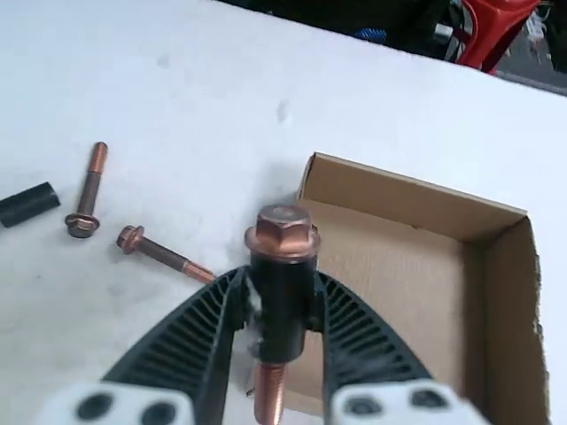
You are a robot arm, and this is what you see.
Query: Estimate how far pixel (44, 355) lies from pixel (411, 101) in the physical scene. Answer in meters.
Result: About 0.337 m.
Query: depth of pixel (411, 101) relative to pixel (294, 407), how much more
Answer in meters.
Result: About 0.151 m.
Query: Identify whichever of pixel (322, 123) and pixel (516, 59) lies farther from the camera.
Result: Pixel (516, 59).
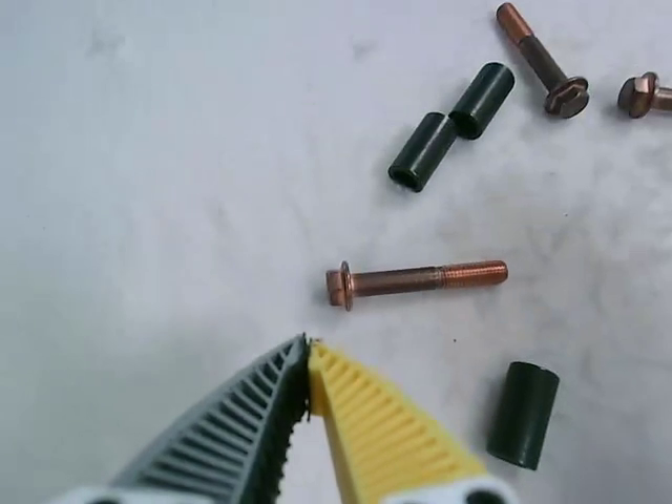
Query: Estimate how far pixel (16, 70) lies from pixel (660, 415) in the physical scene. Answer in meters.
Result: About 0.354 m.
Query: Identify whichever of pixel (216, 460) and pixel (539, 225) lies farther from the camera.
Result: Pixel (539, 225).
